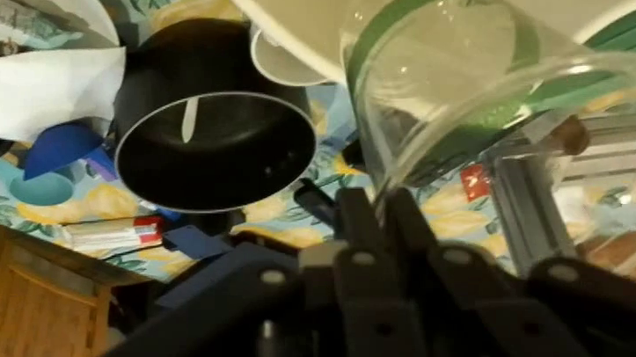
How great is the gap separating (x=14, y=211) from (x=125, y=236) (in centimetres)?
14.4

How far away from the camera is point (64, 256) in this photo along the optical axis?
1.513 metres

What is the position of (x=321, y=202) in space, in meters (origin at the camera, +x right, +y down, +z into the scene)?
(0.003, 0.025, 0.673)

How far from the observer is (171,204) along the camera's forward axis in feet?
2.131

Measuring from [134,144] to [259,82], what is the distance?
161 millimetres

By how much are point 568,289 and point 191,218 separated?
2.262 ft

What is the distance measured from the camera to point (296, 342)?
12.3cm

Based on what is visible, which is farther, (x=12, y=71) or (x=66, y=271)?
(x=66, y=271)

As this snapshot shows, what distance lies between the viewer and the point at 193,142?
27.07 inches

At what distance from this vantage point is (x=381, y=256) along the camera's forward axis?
13.0 centimetres

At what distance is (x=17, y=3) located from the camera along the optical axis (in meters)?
0.499

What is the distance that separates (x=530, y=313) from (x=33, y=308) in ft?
5.126

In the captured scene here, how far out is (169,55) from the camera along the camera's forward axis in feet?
1.797

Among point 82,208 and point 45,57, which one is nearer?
point 45,57

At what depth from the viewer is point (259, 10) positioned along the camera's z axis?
0.930 feet

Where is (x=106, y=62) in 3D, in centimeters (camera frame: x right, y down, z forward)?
(-18.1, -9.9, 53.7)

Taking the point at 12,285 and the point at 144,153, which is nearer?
the point at 144,153
